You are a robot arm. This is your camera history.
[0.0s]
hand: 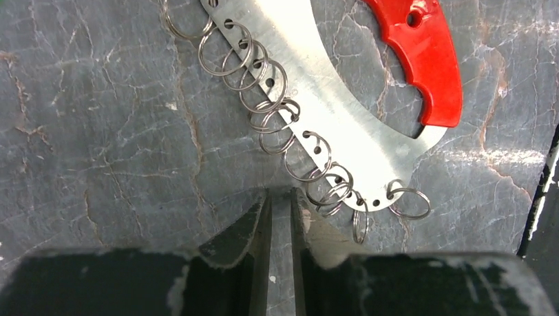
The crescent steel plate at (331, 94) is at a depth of 14.2 cm.
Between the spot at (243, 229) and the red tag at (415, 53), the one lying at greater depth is the red tag at (415, 53).
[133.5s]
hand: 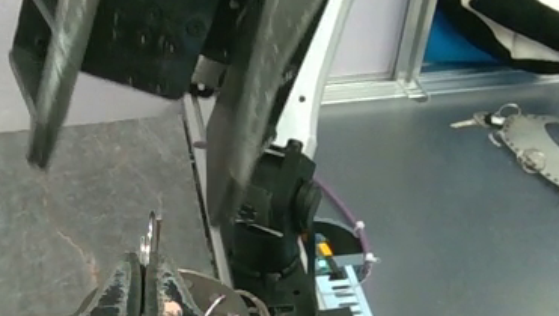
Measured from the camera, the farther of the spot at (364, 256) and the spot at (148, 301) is the spot at (364, 256).
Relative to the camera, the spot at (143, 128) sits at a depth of 80.5 cm.
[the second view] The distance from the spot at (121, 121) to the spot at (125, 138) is 4.0 cm.
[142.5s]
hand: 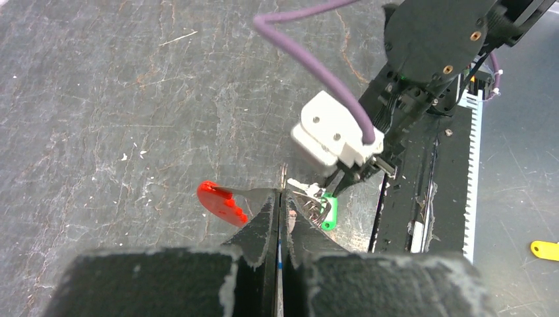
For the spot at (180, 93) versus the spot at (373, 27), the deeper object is the spot at (373, 27).
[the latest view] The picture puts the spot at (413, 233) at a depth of 37.3 cm.
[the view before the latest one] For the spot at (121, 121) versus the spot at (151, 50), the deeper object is the spot at (121, 121).
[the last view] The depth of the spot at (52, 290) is 31.9 cm.
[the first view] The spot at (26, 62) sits 12.1 cm from the camera.
